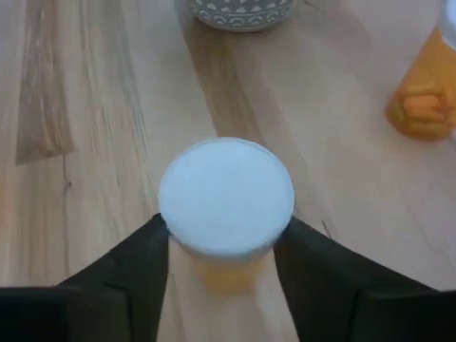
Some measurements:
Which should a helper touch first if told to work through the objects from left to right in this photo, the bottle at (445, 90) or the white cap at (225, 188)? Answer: the white cap
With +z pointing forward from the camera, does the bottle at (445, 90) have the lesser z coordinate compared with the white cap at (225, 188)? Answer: no
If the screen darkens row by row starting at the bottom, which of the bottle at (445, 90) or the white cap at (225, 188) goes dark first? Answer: the white cap
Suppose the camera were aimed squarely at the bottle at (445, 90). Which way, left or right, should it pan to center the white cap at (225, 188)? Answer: left
